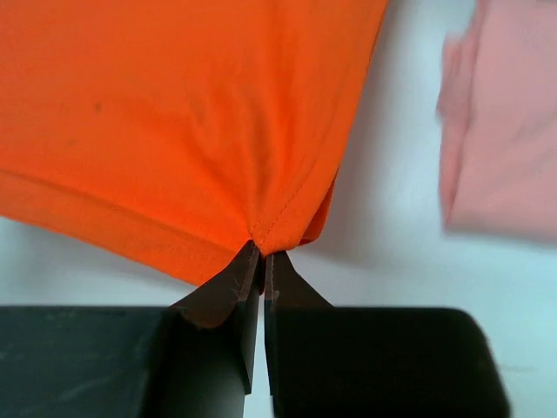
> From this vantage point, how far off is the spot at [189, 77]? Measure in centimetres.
Roughly 27.5 centimetres
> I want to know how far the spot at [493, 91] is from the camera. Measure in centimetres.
Roughly 31.6 centimetres
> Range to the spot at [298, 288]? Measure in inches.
Roughly 3.7 inches
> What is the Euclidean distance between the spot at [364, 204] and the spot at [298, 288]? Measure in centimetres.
Roughly 30.5 centimetres
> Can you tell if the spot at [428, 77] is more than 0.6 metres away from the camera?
No
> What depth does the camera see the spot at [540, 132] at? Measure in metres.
Roughly 0.303 metres
